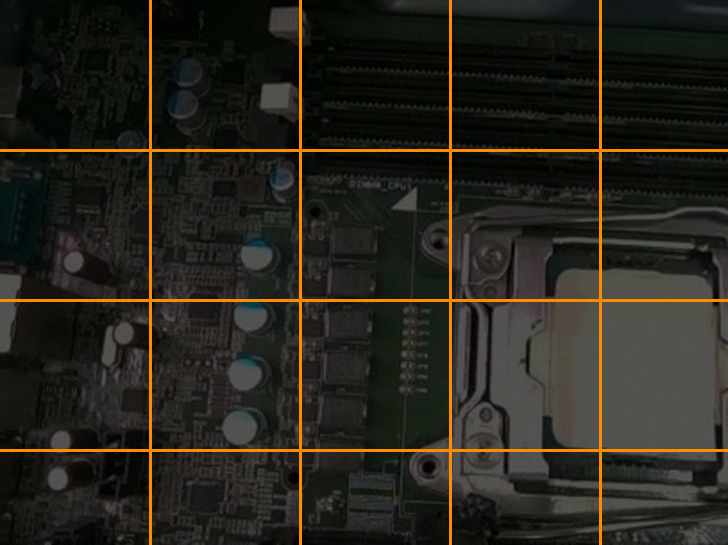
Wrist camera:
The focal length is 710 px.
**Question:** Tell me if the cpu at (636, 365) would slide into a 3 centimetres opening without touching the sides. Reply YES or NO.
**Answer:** NO.

